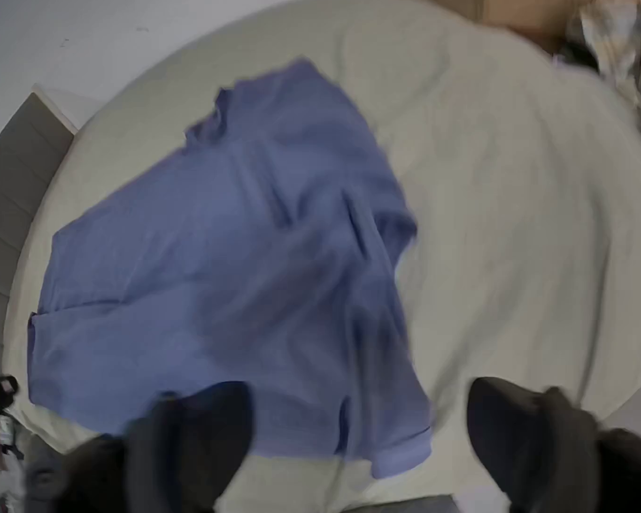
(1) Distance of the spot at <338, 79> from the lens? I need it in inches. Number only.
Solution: 12.0
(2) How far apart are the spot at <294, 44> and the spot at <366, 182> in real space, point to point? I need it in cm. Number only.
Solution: 37.7
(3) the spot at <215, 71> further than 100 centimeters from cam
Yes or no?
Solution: no
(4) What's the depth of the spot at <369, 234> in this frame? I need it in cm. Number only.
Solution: 22.1
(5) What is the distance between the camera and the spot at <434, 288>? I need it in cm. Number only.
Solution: 18.2
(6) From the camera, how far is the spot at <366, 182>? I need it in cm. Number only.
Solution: 22.7
